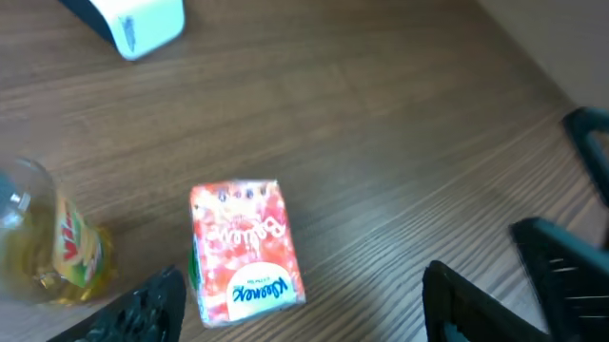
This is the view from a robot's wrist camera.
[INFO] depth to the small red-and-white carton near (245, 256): 0.168 meters.
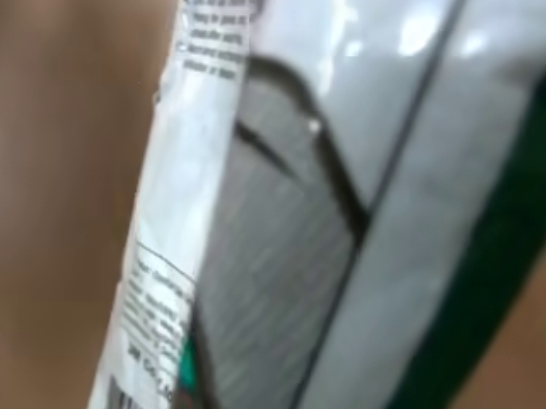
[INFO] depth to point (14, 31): 0.302 meters.
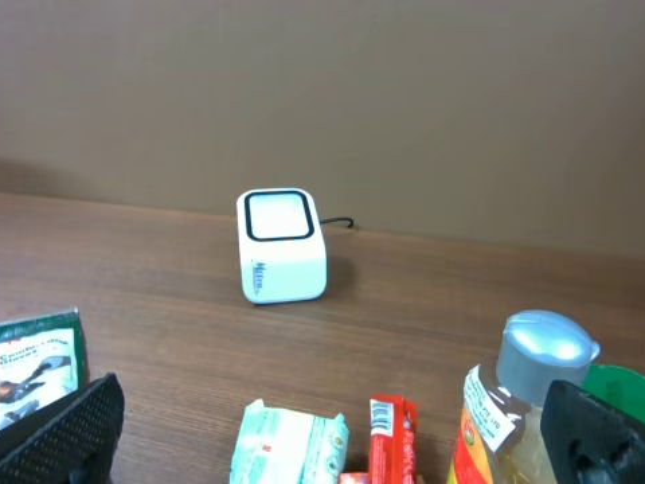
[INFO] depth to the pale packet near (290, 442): 0.268 meters.
